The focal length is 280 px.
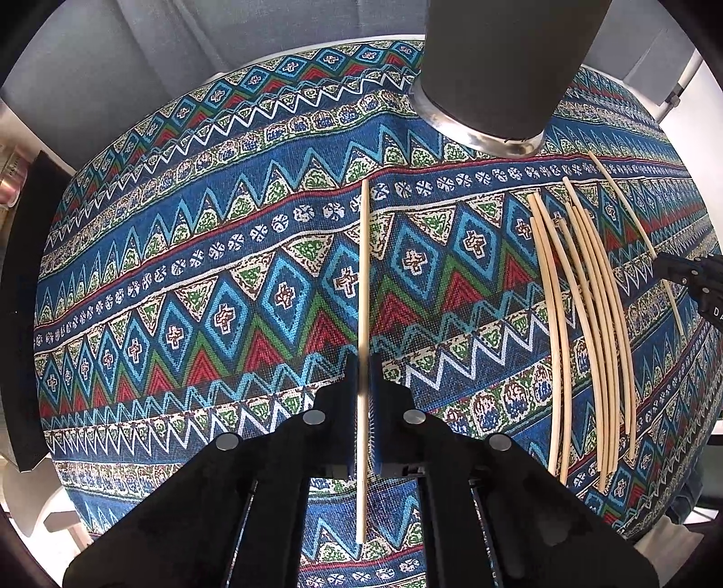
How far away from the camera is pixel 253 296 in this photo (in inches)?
5.54

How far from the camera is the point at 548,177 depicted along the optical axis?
0.520 ft

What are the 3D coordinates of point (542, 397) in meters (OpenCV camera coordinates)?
(0.102, 0.058, 0.124)

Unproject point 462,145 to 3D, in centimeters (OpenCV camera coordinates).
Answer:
(7.1, -10.4, 16.5)

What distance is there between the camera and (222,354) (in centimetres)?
13.2

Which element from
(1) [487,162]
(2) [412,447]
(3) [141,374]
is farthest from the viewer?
(1) [487,162]

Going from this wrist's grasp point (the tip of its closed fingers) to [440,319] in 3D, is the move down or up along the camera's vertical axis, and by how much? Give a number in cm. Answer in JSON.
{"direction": "up", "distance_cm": 2.3}

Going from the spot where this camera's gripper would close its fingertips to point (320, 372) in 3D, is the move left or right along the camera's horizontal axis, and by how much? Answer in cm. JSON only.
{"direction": "left", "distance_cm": 1.9}

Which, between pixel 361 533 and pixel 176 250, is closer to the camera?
pixel 361 533

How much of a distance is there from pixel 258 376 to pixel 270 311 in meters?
0.034

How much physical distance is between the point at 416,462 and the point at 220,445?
0.176 feet

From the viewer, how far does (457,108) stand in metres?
0.147

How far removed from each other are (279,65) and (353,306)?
0.779ft

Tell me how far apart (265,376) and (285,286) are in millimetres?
47

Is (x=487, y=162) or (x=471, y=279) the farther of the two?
(x=487, y=162)

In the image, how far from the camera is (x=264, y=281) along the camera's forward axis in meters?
0.143

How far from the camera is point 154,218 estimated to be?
0.513 ft

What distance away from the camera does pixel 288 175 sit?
0.513 ft

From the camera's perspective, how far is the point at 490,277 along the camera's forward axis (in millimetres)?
141

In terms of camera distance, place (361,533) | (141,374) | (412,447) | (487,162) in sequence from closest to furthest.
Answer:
(412,447) → (361,533) → (141,374) → (487,162)

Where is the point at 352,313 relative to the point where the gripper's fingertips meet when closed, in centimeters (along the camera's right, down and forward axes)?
(-0.3, -2.6, 0.7)

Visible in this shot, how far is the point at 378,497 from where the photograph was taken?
0.374 feet

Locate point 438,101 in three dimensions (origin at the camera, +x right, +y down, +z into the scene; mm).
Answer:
(55, -134, 154)

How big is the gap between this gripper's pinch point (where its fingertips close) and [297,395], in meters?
0.034

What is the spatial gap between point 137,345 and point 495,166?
0.266 metres

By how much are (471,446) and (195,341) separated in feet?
0.471
